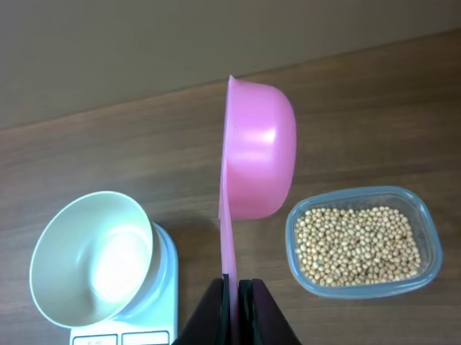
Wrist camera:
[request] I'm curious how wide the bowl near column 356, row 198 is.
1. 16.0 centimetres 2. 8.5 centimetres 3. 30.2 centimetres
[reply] 1. 16.0 centimetres
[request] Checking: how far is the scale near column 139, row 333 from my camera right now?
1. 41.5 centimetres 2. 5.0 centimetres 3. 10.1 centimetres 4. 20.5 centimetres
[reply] 1. 41.5 centimetres
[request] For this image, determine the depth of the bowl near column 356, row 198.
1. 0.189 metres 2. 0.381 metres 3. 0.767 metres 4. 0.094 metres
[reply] 2. 0.381 metres
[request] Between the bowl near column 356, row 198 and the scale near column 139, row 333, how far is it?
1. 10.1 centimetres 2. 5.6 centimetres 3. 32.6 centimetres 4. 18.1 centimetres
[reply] 3. 32.6 centimetres
